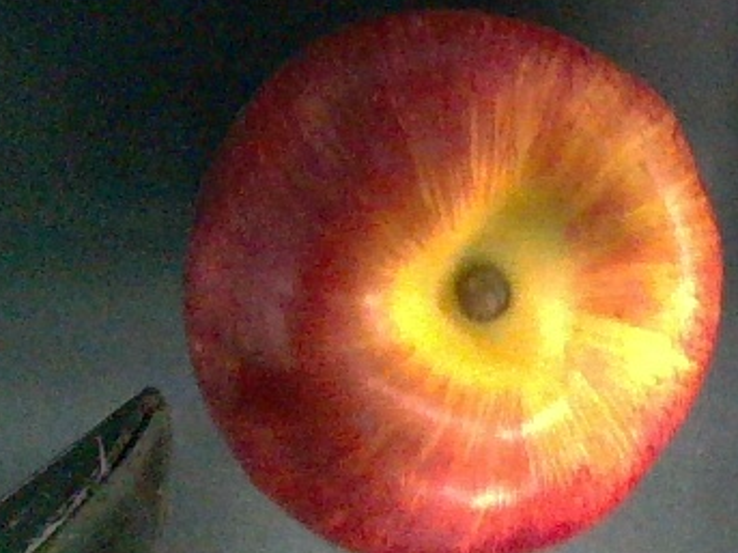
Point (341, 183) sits 10.2 centimeters from the camera.
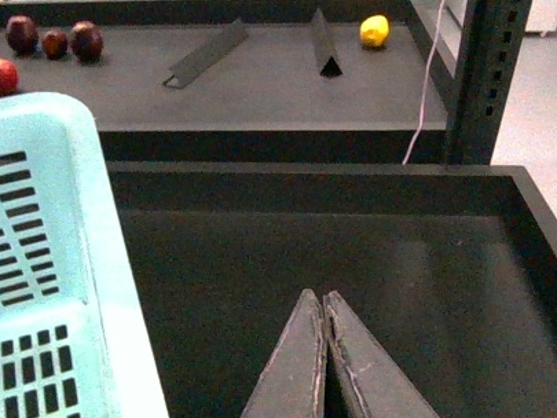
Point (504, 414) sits 53.3 centimeters from the camera.
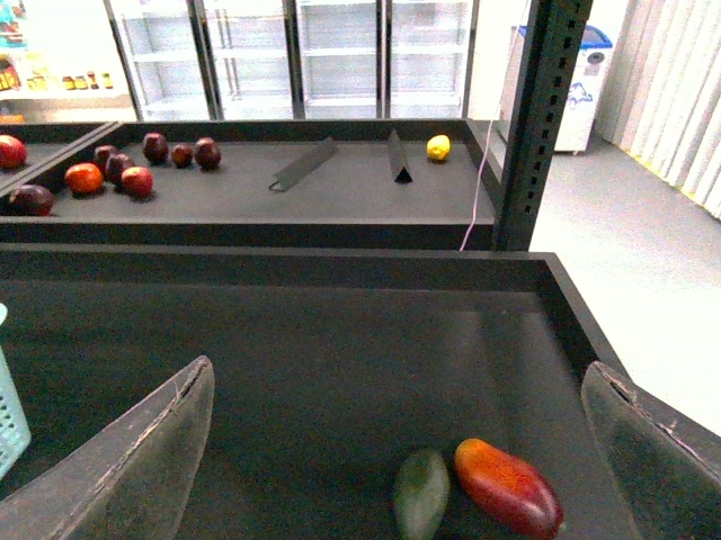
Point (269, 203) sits 111.4 centimeters from the camera.
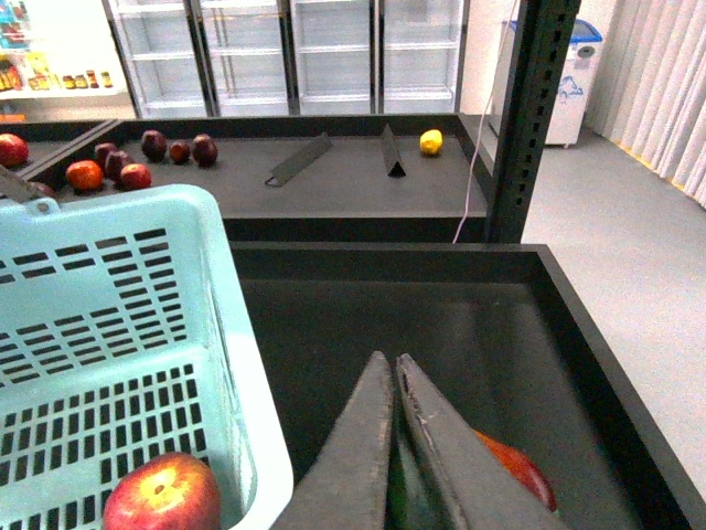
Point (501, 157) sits 74.5 centimeters from the camera.
